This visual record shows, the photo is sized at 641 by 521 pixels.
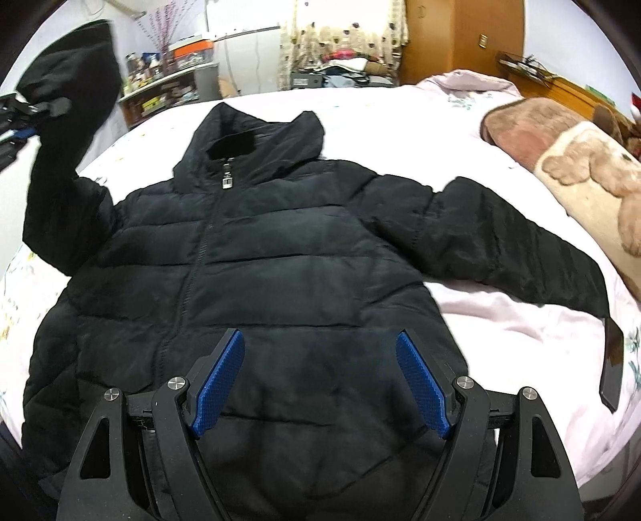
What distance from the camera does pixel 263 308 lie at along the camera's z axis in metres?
0.182

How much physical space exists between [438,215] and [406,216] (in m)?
0.036

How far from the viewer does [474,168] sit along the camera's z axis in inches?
14.20

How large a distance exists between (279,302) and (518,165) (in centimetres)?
58.8

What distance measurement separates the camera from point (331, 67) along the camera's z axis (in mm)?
1189

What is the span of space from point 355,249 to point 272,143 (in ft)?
0.708

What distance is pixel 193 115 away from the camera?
0.694 meters

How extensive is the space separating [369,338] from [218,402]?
111mm

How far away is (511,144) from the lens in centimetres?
41.0

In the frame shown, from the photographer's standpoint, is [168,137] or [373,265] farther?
[168,137]

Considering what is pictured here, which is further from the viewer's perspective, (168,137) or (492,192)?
(168,137)

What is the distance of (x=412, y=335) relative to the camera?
0.101 m

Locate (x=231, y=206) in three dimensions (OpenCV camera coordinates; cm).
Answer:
(-10.4, -7.5, 27.7)

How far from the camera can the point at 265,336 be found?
165mm

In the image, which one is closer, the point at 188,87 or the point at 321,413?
the point at 321,413

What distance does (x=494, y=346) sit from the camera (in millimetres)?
174

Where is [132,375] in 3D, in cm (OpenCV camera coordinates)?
(-14.6, 8.4, 13.9)

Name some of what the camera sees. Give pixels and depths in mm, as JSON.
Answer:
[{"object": "pink bed", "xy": [501, 321], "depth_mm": 189}]
